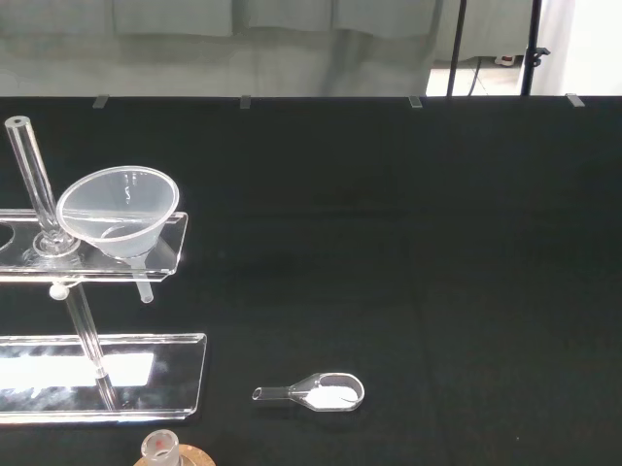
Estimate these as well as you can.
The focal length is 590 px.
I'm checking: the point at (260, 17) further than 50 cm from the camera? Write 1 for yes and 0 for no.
1

